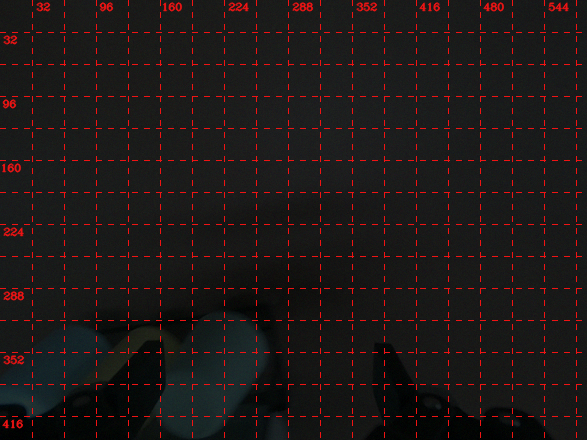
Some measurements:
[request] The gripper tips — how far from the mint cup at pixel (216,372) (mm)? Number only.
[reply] 124
